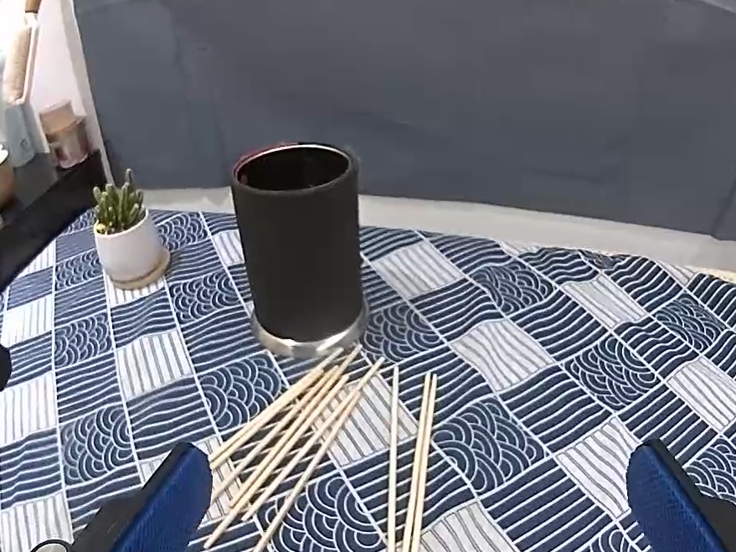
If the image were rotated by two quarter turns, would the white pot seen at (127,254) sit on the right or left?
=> right
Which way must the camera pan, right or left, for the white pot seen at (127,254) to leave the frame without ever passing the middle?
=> right
